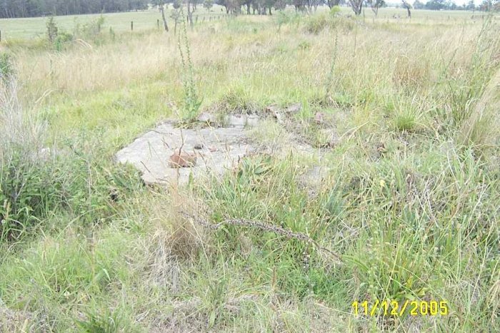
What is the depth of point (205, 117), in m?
3.766
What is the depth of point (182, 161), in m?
2.729
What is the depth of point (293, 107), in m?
3.883
